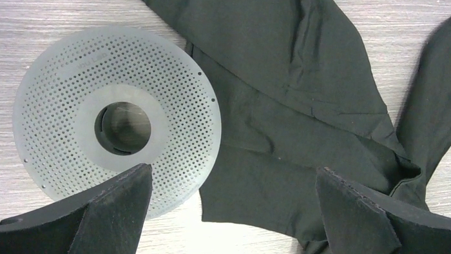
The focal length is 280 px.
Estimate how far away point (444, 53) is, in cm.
39.1
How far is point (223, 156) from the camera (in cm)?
35.7
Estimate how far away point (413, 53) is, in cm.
39.3
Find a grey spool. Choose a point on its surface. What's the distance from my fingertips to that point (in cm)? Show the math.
Where the fingertips would meet: pixel (232, 171), depth ≈ 14.9 cm
Grey spool: pixel (113, 64), depth ≈ 26.8 cm
Ahead = object depth − fingertip depth = 26.8 − 14.9 = 11.9 cm
Right of the fingertips ≈ -11.7 cm
Down from the fingertips ≈ -8.8 cm
Straight-line distance = √(ahead² + right² + down²) = √(11.9² + (-11.7)² + (-8.8)²) = 18.9 cm
